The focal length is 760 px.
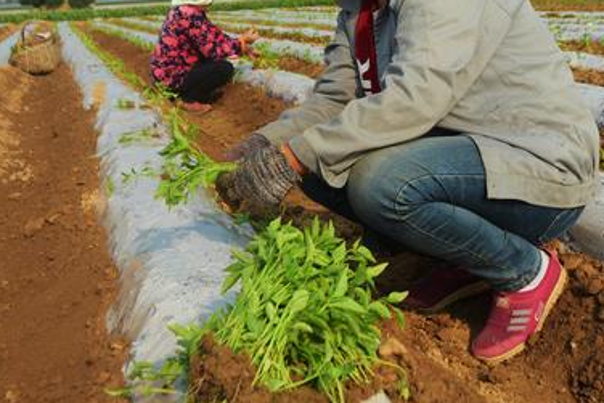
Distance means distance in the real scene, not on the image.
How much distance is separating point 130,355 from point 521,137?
4.41 ft

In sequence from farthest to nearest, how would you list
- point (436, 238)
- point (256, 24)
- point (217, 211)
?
point (256, 24)
point (217, 211)
point (436, 238)

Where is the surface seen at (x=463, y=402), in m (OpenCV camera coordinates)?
(0.43, 0.53, 2.01)

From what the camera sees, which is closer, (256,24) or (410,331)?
(410,331)

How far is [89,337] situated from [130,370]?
505mm

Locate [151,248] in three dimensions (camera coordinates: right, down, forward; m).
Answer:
(-0.57, 0.18, 3.03)

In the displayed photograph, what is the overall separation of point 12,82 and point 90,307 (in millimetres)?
8983

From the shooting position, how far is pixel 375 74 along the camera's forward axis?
259cm

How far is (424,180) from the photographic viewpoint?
214 centimetres

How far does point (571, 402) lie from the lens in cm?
229

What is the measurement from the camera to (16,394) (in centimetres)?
251

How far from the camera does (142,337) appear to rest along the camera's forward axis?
7.95 feet

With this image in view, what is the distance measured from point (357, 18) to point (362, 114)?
0.60 metres

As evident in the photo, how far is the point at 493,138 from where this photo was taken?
2.18 m

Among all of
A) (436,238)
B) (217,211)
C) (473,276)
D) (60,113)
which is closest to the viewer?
(436,238)

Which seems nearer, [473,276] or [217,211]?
[473,276]

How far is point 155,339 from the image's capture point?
2.35 meters

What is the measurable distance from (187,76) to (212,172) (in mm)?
4964

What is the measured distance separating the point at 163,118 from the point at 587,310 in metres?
4.26

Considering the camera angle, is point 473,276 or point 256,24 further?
point 256,24

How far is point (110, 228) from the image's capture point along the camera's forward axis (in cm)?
368

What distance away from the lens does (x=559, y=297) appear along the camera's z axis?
2639 millimetres

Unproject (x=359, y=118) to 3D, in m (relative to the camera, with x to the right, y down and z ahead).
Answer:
(0.16, -0.24, 2.14)
